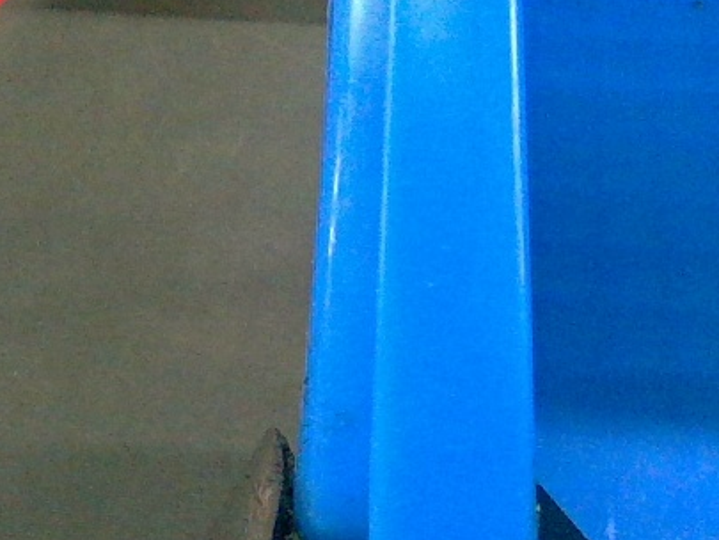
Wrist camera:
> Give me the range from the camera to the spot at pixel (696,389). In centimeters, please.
23.9 centimeters
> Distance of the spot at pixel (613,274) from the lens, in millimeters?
250 millimeters
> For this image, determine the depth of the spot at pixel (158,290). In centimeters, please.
52.2 centimeters
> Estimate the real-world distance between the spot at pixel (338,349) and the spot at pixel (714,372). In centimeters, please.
20.7 centimeters
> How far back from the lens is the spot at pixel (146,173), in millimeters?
642 millimeters
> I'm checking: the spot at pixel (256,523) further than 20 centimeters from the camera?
No
